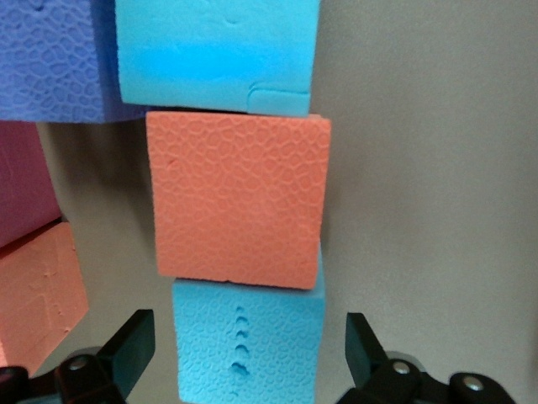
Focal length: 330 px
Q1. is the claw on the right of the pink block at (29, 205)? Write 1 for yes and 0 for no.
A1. 1

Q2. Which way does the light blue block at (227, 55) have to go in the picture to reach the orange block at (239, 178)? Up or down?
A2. down

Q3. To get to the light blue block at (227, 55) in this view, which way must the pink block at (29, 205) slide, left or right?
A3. right

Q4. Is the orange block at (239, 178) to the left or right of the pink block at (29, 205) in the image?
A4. right

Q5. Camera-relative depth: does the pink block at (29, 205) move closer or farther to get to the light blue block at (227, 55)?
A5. closer

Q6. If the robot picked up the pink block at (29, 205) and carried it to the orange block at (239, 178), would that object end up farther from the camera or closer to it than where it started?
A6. closer

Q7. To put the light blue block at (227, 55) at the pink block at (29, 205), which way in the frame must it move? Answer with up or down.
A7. down

